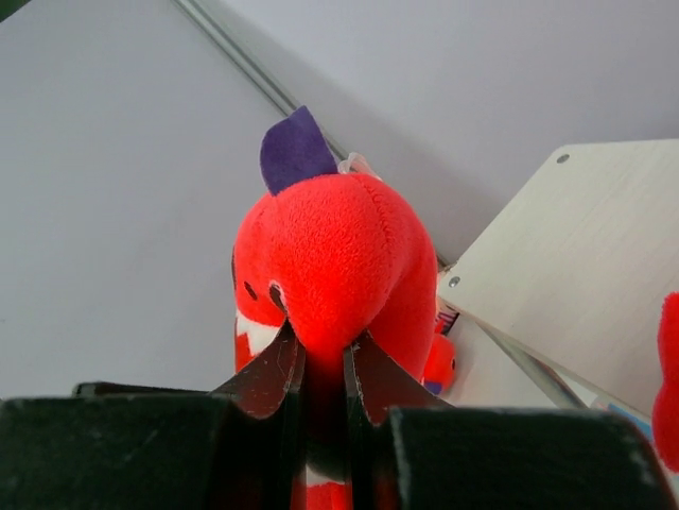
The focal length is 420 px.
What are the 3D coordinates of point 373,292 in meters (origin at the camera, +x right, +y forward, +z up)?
(0.009, 0.112, -0.009)

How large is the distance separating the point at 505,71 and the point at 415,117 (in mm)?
169

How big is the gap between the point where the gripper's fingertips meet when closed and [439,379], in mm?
642

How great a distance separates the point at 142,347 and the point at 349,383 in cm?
70.2

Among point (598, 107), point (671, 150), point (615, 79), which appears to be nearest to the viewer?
point (671, 150)

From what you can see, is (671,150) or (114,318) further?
(114,318)

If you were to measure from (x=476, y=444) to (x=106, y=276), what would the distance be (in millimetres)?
743

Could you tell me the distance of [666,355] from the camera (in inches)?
6.38

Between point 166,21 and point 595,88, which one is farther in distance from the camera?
point 166,21

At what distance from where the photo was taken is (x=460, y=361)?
80.4cm

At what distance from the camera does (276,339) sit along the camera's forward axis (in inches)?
4.28

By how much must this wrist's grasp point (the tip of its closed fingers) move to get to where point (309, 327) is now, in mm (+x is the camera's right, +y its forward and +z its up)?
(-4, -41, 2)

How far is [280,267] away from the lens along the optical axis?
0.115 m

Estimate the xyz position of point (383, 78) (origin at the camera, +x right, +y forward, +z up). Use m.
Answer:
(0.064, 0.602, 0.262)

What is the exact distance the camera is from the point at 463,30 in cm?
46.8

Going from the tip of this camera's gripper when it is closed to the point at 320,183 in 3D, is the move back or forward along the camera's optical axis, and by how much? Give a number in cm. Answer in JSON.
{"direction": "back", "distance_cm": 2.6}

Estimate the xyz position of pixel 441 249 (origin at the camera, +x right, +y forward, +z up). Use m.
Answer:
(0.226, 0.917, 0.021)

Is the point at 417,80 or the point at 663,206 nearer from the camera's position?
the point at 663,206

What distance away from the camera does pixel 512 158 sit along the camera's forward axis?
1.896ft

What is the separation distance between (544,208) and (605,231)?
0.072m

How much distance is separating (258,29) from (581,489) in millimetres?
767

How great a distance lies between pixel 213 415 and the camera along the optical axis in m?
0.033

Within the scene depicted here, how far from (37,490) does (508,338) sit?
1.040 feet

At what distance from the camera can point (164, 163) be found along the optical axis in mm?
701

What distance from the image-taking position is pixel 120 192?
67.4cm

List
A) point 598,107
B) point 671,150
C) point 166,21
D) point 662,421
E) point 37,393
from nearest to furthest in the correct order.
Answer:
point 662,421, point 671,150, point 598,107, point 37,393, point 166,21

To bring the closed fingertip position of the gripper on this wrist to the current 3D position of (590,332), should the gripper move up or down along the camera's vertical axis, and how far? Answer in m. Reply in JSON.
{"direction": "down", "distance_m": 0.026}
